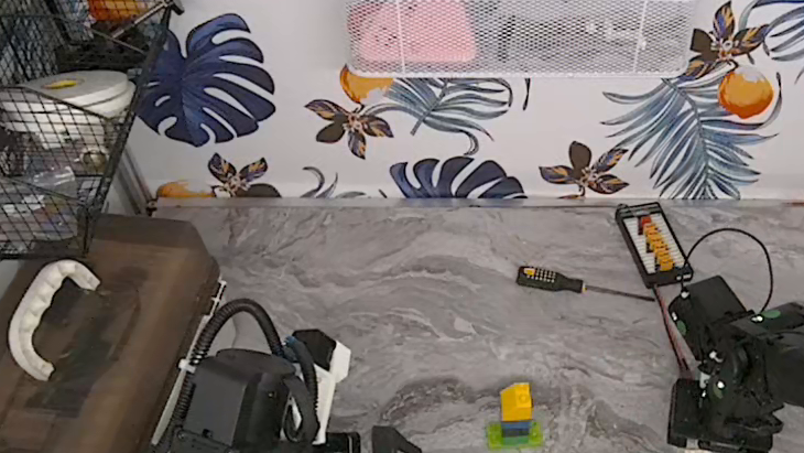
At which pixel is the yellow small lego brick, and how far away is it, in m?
(518, 403), 0.917 m
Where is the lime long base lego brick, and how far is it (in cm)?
(511, 433), 98.4 cm
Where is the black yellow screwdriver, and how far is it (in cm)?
(552, 279), 111.5 cm
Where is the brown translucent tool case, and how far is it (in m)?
(54, 387), 0.833 m
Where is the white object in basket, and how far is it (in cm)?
(60, 110), 80.8 cm
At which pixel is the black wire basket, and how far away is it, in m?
(15, 127), 0.825 m
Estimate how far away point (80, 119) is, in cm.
81.6
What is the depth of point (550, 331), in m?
1.089
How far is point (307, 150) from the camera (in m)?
1.207
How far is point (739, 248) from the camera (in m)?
1.186
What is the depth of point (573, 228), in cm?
120.8
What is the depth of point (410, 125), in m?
1.169
